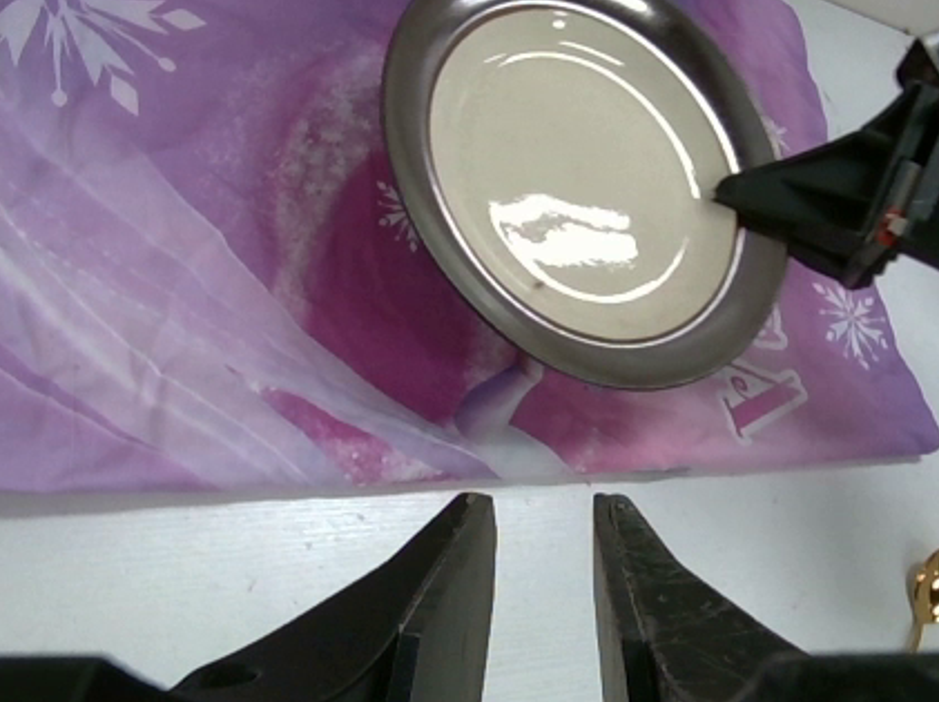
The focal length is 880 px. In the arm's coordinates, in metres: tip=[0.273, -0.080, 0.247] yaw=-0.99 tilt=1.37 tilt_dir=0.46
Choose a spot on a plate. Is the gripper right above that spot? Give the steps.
Plate: pixel (569, 121)
Where the gripper would land: (243, 688)
Offset right in the picture: about 0.097 m
Offset up in the picture: about 0.269 m
Picture right, in the arm's axes = (cos(yaw), sin(yaw)) = (cos(-0.99), sin(-0.99)) = (0.549, -0.836)
Picture up, in the arm's axes = (-sin(yaw), cos(yaw)) = (0.836, 0.549)
Move = offset right * picture right + offset up * picture up = 0.097 * (0.549, -0.836) + 0.269 * (0.836, 0.549) = (0.278, 0.067) m
Goal = tip + move = (0.273, -0.080) + (0.278, 0.067) = (0.551, -0.013) m
Distance to move = sqrt(0.278^2 + 0.067^2) = 0.286 m
Lined up (within 0.02 m)? 0.286 >= 0.02, so no
